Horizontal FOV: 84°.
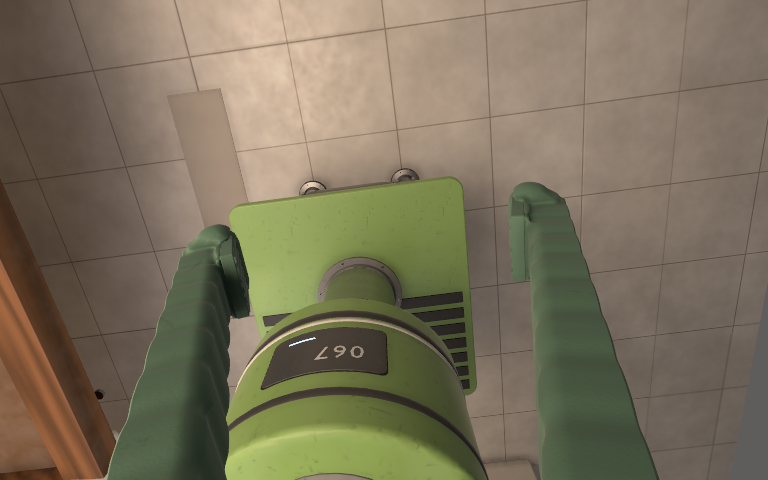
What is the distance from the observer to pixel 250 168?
4.673 ft

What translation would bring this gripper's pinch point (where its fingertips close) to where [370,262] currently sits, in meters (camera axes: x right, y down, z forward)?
(-0.026, 0.052, 0.742)

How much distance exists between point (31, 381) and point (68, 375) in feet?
0.187

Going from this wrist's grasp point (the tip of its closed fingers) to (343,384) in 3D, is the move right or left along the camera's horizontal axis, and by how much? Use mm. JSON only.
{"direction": "left", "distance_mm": 38}

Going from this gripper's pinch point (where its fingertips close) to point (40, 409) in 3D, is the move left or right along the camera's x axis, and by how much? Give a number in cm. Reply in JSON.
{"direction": "left", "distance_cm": 64.3}

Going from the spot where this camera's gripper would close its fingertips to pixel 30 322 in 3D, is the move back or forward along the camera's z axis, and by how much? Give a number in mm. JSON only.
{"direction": "forward", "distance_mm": 510}

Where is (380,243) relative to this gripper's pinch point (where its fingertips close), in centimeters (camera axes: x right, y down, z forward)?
(-0.3, 0.9, 73.8)

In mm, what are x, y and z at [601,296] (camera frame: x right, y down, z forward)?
(813, 211, 1609)

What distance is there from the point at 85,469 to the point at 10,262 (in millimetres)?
444

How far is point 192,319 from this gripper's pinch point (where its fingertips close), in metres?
0.112

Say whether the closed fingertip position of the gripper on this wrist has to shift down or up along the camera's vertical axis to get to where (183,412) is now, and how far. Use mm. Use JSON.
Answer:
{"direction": "down", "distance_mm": 40}

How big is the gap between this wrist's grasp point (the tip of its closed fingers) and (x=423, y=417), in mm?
280

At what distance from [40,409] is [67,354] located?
0.116m

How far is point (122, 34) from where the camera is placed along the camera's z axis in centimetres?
128.2

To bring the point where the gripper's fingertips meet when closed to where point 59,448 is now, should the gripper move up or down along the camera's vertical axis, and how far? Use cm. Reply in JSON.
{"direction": "down", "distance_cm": 41.0}

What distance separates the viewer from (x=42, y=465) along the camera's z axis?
2.984 ft

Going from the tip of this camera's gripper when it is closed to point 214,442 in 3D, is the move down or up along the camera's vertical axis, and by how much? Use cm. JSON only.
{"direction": "down", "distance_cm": 5.0}

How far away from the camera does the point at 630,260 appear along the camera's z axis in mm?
1561

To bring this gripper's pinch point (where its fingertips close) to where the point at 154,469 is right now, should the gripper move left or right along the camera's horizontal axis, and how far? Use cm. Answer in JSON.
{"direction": "left", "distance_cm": 4.0}

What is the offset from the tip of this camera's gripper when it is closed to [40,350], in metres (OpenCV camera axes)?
(-0.603, 0.196, 0.528)
